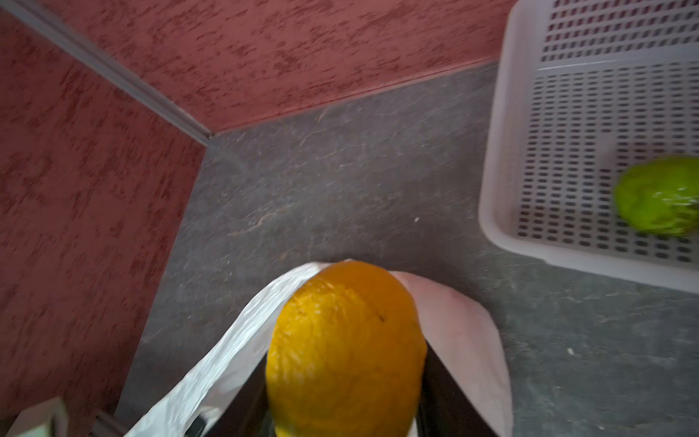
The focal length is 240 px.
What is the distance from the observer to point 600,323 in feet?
0.911

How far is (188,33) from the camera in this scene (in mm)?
507

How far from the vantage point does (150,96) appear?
0.677 meters

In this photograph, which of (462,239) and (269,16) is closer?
(462,239)

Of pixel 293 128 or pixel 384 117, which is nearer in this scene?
pixel 384 117

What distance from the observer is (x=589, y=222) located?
307mm

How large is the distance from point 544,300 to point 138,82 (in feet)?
3.171

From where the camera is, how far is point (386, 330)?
7.2 centimetres

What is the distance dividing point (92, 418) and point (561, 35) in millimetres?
1152

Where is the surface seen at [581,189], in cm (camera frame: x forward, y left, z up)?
(32.1, -31.1, 3.1)

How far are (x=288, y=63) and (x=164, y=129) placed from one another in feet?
1.505

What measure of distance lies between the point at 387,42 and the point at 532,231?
15.59 inches

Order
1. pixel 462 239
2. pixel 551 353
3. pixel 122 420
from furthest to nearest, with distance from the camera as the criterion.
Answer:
pixel 122 420 → pixel 462 239 → pixel 551 353

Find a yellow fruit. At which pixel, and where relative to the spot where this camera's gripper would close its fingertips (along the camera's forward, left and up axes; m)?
[346, 347], offset (-0.026, 0.000, 0.016)

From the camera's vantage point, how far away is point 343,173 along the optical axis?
1.670ft

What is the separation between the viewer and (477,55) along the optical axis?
18.23 inches

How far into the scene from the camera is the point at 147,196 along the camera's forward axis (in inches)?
26.80

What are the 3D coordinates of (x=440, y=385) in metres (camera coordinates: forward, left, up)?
(0.072, -0.028, -0.047)
